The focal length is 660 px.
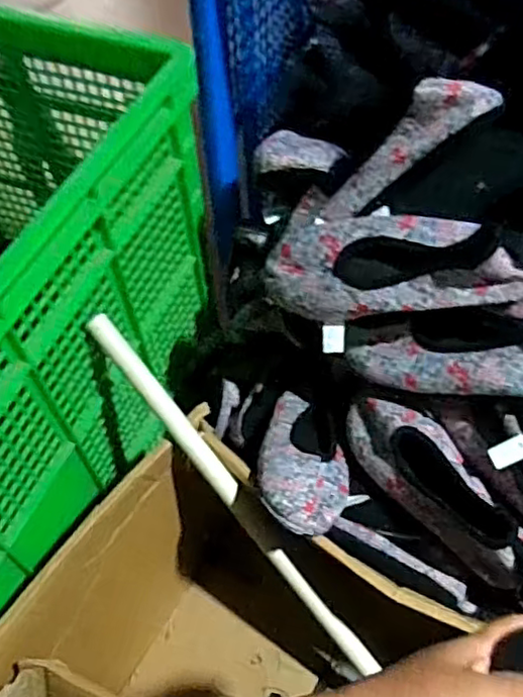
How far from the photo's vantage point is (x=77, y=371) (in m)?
0.72

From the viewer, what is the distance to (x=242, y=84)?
876 millimetres

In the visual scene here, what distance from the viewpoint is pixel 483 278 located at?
0.60 metres

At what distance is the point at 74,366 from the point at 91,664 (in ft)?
1.19

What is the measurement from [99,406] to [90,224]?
8.55 inches

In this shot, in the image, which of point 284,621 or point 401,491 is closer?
point 401,491

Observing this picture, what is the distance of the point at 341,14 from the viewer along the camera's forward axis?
0.84m

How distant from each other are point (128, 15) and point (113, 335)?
7.275ft

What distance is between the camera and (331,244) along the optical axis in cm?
66.8

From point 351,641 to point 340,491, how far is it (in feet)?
0.61

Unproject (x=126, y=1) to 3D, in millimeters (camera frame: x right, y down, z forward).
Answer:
(-466, -1155, 2568)

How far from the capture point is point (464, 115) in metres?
0.65

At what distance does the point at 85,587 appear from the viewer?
0.69m

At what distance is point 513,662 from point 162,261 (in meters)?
0.59

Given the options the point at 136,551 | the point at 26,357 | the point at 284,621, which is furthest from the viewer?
the point at 284,621

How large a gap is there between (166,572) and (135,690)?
0.570ft

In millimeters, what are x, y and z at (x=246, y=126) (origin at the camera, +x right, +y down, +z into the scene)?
(-18, -267, 904)

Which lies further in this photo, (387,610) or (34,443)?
(387,610)

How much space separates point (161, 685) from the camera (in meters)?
0.82

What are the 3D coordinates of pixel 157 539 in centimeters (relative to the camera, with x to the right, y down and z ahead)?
(-12.8, 23.9, 77.5)

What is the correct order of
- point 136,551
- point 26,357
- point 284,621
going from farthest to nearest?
1. point 284,621
2. point 136,551
3. point 26,357

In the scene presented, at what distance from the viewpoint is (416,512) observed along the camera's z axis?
0.65 meters

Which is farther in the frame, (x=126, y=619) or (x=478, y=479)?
(x=126, y=619)
